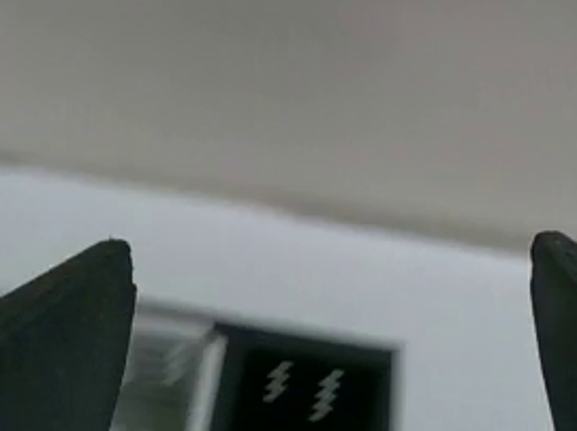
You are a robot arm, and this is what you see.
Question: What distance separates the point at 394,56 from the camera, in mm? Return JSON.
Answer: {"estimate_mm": 583}

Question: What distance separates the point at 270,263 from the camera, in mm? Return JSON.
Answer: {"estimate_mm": 670}

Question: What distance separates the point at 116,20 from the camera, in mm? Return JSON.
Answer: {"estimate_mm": 586}

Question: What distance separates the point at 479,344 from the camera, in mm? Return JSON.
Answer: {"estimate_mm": 641}

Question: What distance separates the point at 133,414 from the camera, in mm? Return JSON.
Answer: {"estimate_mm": 521}

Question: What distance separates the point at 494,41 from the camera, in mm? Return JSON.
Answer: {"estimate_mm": 564}

